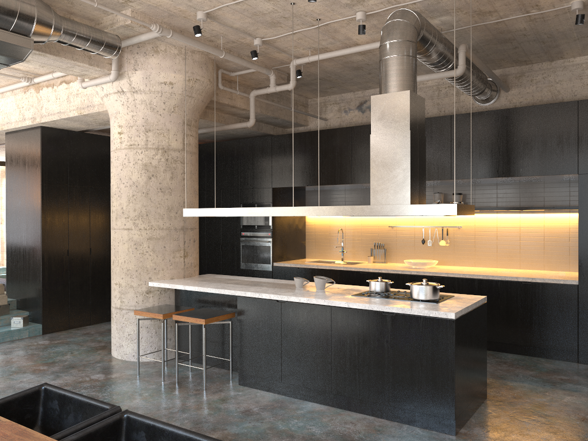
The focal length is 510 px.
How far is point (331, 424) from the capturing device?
163 inches

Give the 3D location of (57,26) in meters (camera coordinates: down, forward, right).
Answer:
(-1.72, 4.50, -2.09)

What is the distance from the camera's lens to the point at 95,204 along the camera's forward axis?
808cm

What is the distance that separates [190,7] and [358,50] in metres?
2.01

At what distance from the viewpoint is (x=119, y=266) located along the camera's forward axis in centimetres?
608

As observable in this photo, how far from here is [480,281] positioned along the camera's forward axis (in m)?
6.45

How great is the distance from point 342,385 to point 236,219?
471 centimetres

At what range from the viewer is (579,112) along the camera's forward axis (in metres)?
5.83

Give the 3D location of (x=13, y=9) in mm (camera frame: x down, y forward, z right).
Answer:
(-1702, 4107, -2262)

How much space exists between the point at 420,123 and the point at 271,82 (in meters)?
2.73

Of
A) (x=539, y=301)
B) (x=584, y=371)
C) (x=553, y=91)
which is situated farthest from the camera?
(x=553, y=91)

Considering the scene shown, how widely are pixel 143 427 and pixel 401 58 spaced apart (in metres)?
3.59

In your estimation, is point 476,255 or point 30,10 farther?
point 476,255

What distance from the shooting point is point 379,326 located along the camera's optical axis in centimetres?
425

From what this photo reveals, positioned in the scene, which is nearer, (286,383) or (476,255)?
(286,383)

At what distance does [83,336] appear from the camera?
7.28 metres

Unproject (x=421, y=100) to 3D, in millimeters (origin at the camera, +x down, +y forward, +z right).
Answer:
(-1093, 4625, 1155)

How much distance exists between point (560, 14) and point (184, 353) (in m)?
5.57

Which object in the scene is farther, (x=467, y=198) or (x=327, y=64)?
(x=467, y=198)

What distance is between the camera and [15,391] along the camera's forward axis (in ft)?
16.3

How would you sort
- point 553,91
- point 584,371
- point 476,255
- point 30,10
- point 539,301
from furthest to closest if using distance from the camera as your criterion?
point 476,255
point 553,91
point 539,301
point 584,371
point 30,10

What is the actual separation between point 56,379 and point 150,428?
140 inches

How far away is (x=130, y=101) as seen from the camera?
19.5ft
